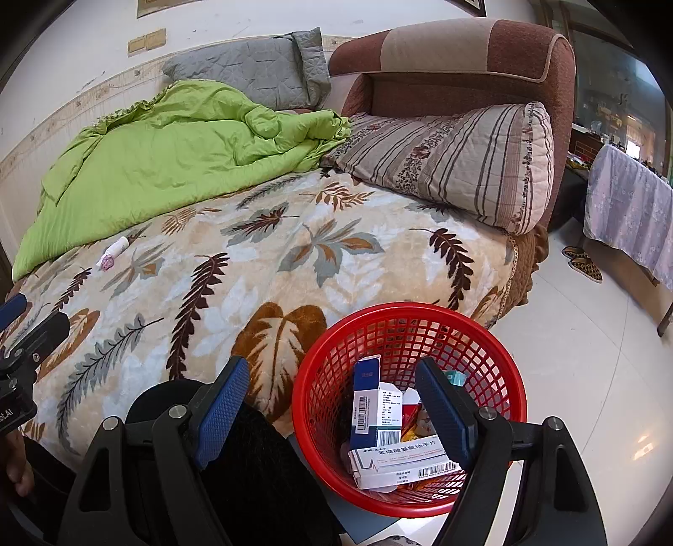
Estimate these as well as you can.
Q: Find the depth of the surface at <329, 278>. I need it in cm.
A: ~31.8 centimeters
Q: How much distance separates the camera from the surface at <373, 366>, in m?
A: ~0.263 meters
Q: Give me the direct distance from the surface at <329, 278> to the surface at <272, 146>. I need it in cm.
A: ~54.8 centimeters
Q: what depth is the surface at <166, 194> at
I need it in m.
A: ~0.569 meters
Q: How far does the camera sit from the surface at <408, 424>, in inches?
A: ~10.0 inches
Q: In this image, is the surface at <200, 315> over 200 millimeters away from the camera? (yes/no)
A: Yes
